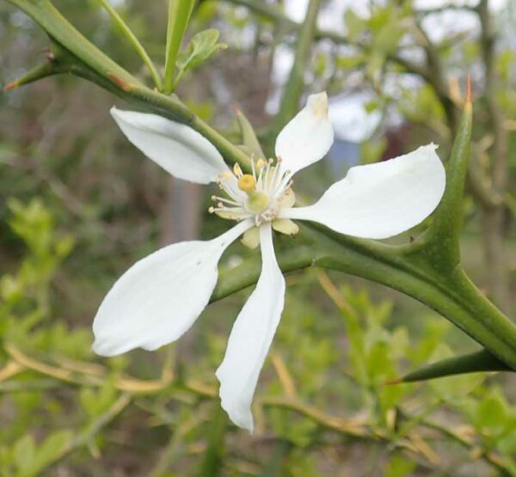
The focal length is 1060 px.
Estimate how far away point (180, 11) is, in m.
0.121
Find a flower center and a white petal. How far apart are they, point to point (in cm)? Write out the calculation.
Flower center: at (254, 192), depth: about 13.9 cm
White petal: at (251, 337), depth: about 12.5 cm
Offset in the image plane: about 1.8 cm
Depth offset = 13.9 - 12.5 = 1.4 cm
Distance = sqrt(offset in the image plane^2 + depth offset^2) = sqrt(1.8^2 + 1.4^2) = 2.3 cm
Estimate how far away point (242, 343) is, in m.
0.124
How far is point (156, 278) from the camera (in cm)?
13.3
